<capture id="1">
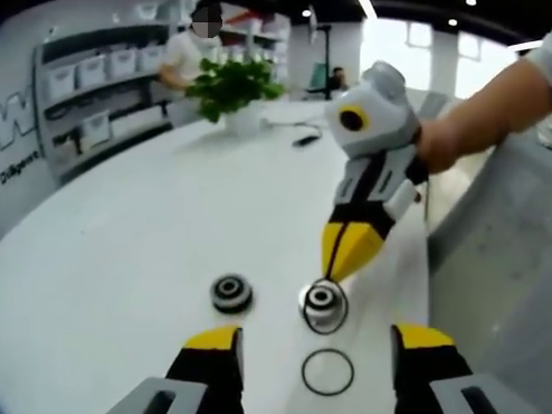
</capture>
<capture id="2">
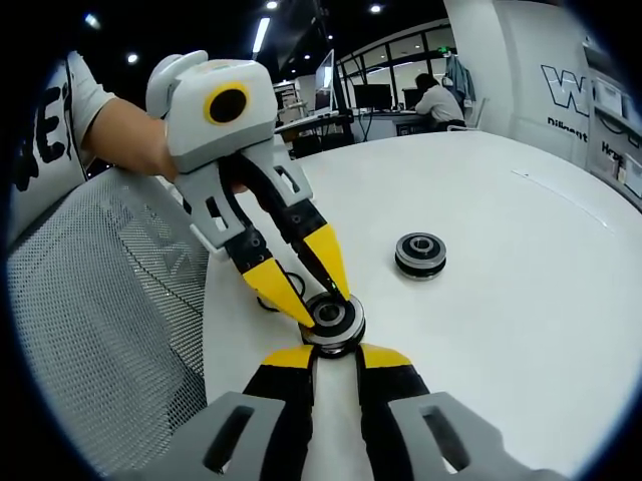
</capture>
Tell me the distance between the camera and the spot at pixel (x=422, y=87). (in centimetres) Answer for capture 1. 388.2 cm
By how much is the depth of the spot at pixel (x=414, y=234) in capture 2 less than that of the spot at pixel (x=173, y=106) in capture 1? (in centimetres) 107.8 cm
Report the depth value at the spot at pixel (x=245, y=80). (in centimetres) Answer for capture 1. 71.9 cm
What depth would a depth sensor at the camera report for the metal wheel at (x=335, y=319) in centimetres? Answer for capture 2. 12.2 cm
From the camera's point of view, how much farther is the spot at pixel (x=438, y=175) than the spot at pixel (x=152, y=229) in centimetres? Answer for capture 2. 11.5 cm
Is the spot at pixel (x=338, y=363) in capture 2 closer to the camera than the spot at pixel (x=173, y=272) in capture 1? yes
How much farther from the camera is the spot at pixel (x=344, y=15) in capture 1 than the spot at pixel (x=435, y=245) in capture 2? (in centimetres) 376.3 cm
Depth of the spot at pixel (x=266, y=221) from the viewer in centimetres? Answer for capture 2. 29.0 cm
